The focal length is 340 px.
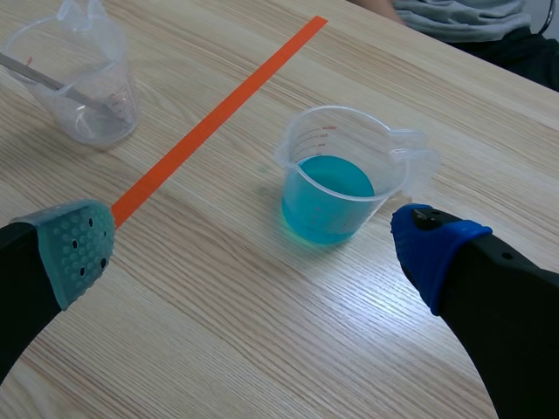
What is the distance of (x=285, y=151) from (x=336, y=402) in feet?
0.612

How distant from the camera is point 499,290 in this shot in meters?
0.072

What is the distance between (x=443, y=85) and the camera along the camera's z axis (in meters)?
0.427

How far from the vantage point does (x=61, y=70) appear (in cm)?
31.9

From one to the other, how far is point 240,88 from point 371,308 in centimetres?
27.4

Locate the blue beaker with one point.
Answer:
(335, 179)

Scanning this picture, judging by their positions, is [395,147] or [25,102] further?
[25,102]

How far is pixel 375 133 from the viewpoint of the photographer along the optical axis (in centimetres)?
27.8

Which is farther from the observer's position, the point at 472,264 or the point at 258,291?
the point at 258,291

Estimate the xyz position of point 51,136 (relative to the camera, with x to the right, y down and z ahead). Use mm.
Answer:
(-231, -71, 335)

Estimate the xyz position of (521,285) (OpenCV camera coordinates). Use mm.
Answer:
(47, 15, 67)

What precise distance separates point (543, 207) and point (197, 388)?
1.217 feet

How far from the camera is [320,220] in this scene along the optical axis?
26.3cm

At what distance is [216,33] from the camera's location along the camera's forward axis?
0.434 meters

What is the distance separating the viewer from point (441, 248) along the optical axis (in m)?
0.089

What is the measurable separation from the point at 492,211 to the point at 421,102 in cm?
15.3

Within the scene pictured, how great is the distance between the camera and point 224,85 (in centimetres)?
39.0

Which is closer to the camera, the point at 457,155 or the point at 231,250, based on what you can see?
the point at 231,250
